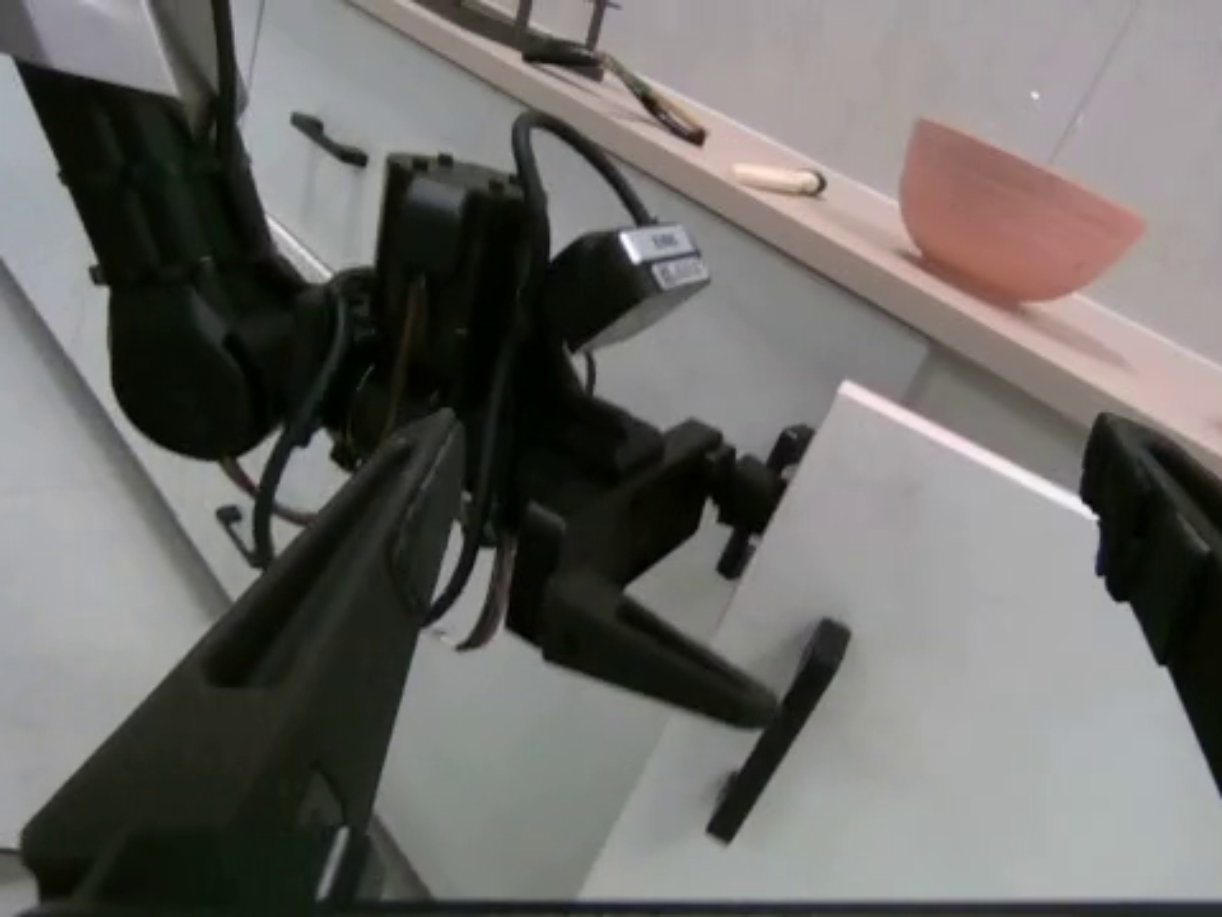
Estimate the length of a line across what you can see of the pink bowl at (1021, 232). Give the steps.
Physical span: about 12.4 cm
Endpoints: (902, 177), (1103, 270)
Apparent span = sqrt((1103 - 902)^2 + (270 - 177)^2) = 221 px
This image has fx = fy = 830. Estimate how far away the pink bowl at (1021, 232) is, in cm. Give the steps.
Depth = focal length * physical span / apparent span = 830 * 12.4 / 221 = 46.6 cm
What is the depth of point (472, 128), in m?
0.622
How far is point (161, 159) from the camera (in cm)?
28.0
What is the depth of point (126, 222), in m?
0.280
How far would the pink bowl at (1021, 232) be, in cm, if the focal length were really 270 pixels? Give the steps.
Depth = focal length * physical span / apparent span = 270 * 12.4 / 221 = 15.1 cm
